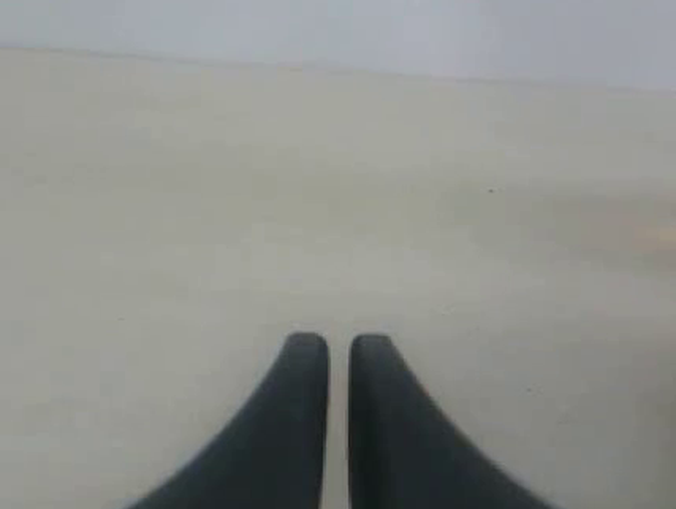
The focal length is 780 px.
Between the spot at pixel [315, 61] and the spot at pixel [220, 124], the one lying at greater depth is the spot at pixel [315, 61].
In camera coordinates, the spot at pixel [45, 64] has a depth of 62.2 centimetres.
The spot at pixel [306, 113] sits 59.5 centimetres from the camera.
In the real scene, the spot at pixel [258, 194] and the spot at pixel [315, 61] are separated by 21.0 centimetres, point to point.
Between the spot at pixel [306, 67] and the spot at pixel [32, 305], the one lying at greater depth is the spot at pixel [306, 67].
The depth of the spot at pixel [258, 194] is 49.5 centimetres.
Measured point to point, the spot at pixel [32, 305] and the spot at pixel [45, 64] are 30.1 centimetres apart.
